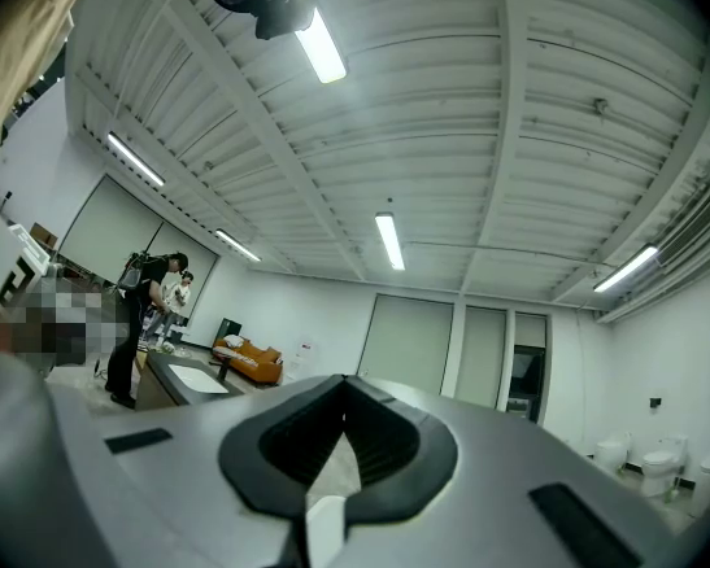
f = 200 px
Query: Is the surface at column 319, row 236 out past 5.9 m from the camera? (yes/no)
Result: No.
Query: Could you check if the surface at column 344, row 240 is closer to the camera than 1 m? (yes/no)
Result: No.
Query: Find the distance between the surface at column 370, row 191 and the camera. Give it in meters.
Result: 2.03
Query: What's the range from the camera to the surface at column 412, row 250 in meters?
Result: 2.84
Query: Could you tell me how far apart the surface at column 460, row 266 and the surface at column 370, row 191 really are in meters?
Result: 1.84
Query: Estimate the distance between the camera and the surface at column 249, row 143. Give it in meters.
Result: 1.65
